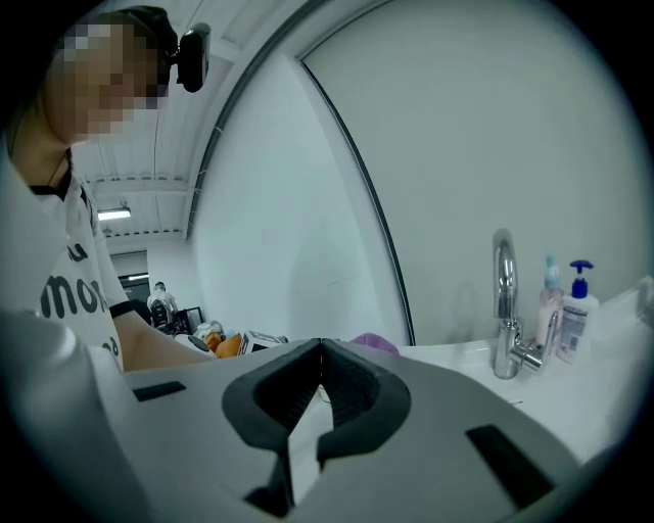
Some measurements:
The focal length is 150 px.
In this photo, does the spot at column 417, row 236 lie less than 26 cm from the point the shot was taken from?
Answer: no
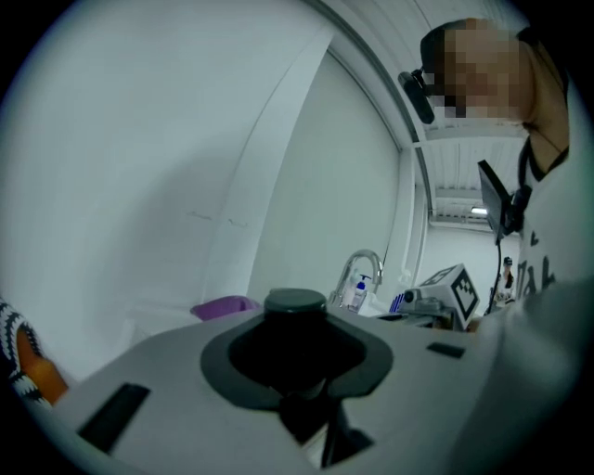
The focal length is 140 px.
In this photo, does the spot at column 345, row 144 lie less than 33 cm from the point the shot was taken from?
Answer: no
